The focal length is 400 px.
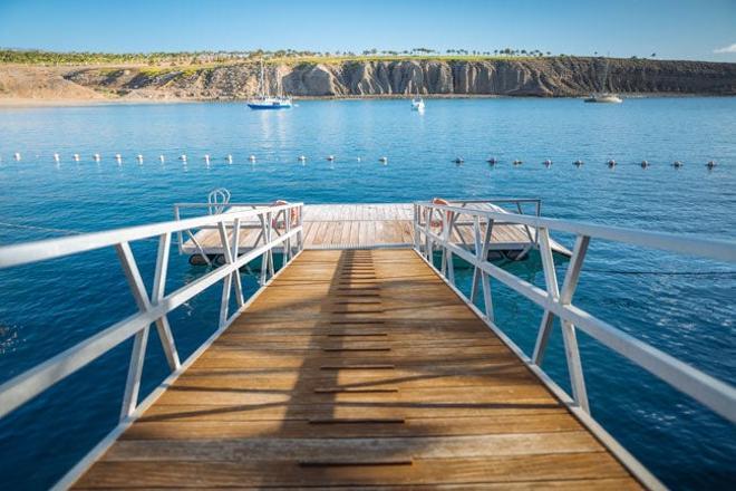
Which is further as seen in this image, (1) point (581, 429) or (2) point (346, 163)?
(2) point (346, 163)

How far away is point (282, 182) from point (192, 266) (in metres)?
15.4

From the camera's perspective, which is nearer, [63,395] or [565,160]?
[63,395]

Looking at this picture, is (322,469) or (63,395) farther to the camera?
(63,395)

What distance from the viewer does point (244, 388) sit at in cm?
315

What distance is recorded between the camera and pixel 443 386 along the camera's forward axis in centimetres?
321

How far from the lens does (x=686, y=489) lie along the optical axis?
489cm

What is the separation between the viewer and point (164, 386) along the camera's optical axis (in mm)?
3107

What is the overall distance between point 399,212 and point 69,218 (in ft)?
50.8

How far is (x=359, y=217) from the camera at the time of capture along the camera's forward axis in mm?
14766

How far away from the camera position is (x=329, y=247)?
34.5 feet

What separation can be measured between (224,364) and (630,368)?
7139 mm

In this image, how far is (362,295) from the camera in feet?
19.2

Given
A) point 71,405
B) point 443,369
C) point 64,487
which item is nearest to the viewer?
point 64,487

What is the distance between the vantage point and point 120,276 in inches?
468

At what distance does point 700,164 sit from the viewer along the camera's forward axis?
30.8m

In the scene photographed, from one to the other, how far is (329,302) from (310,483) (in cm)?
339

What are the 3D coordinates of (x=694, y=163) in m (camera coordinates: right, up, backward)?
(25.82, 6.49, -31.33)

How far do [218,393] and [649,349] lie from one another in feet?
9.45

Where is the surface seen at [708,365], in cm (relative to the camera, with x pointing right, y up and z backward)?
(626, -220, -728)

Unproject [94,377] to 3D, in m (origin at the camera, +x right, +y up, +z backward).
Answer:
(-4.93, -2.38, -7.12)

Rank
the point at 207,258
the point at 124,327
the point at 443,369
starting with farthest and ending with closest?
the point at 207,258
the point at 443,369
the point at 124,327

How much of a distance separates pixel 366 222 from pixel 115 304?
7.83 meters
